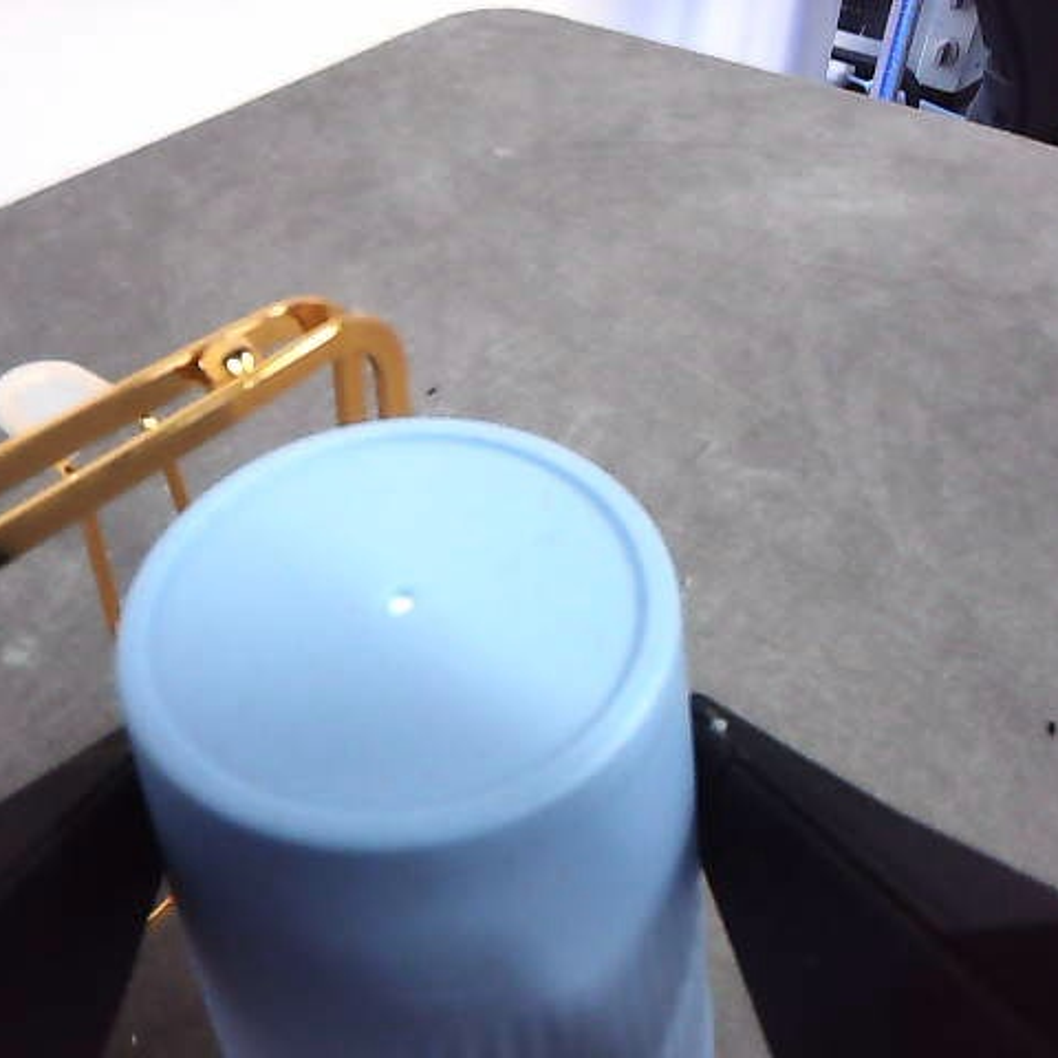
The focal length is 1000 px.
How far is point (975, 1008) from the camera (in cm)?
7.3
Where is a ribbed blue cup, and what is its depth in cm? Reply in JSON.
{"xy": [406, 688], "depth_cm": 8.8}
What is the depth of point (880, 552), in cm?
34.3
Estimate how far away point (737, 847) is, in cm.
11.2
